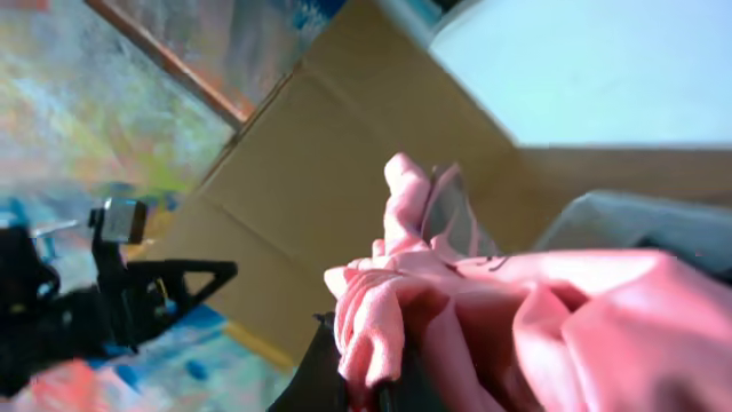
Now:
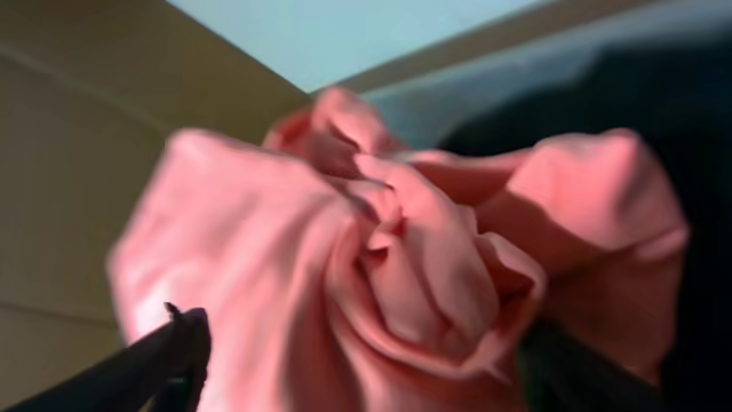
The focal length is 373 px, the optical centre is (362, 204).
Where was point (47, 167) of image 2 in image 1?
[328, 164]
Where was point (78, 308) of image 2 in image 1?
[315, 267]
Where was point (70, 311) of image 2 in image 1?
[310, 268]
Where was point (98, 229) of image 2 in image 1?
[344, 215]
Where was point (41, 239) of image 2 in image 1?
[310, 212]
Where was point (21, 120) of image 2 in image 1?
[324, 129]
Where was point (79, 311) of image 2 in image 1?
[315, 270]
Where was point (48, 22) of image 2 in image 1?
[359, 65]
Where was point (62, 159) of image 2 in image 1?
[338, 160]
